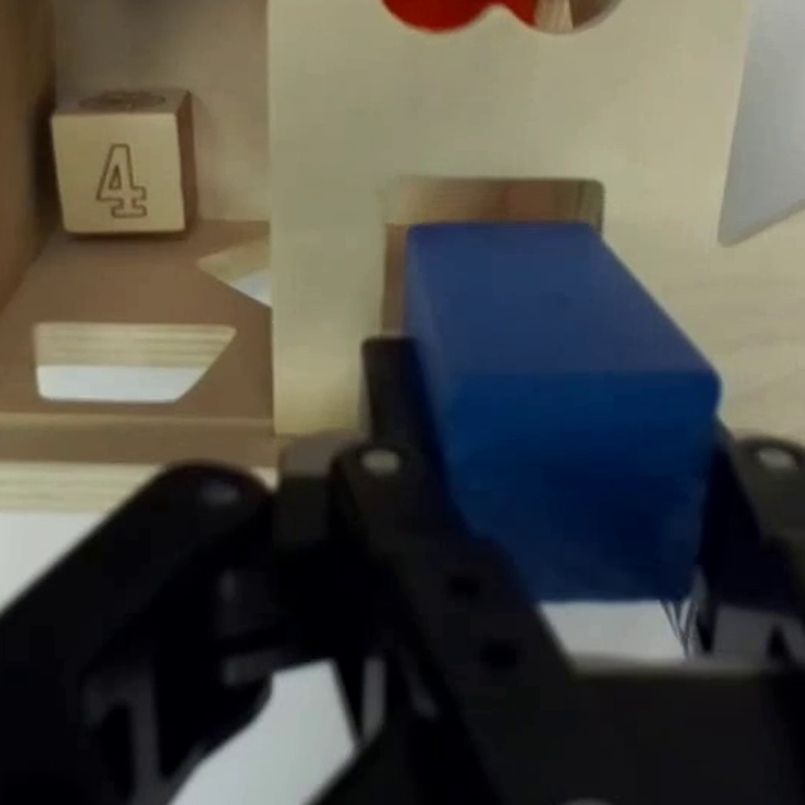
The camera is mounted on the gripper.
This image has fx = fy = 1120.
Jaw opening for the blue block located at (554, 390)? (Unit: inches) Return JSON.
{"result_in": 1.2}
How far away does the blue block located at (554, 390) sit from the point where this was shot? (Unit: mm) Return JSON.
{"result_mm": 124}
